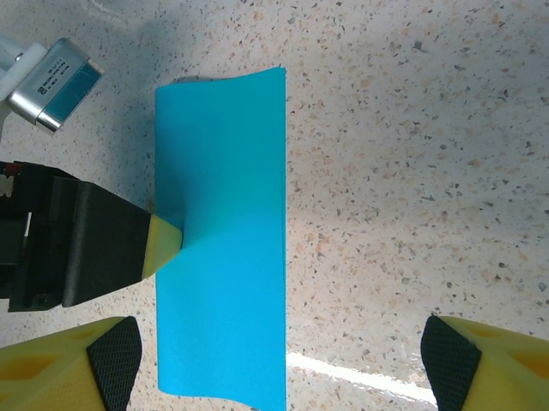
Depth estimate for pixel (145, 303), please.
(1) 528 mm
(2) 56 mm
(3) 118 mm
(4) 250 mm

4

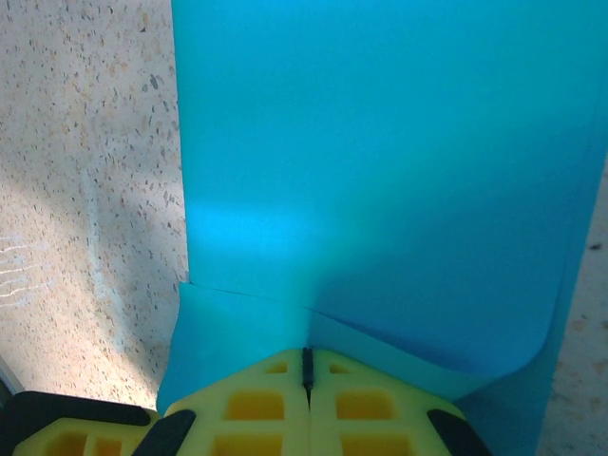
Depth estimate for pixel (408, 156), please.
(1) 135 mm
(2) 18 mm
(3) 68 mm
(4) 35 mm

3

